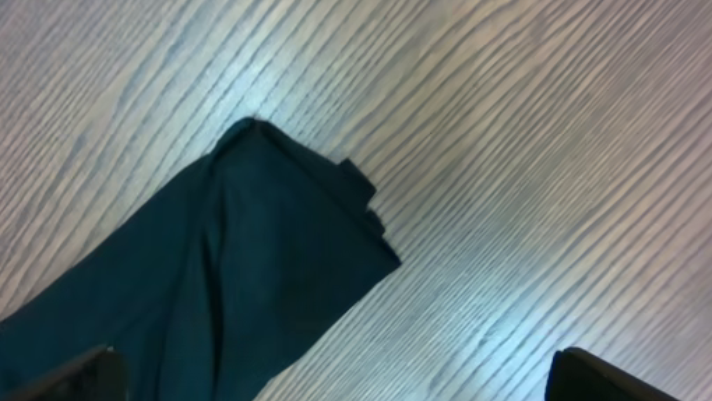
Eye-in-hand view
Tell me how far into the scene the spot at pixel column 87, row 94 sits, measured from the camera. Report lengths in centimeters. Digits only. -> 28
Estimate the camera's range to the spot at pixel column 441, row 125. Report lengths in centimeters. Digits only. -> 29
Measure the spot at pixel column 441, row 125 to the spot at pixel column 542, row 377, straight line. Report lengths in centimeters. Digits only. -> 19
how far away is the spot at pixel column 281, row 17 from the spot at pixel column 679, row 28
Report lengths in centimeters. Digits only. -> 25
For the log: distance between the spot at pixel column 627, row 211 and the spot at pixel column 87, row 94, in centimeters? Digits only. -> 36
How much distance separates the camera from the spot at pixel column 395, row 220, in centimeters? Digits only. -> 30
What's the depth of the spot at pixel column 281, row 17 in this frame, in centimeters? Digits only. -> 28
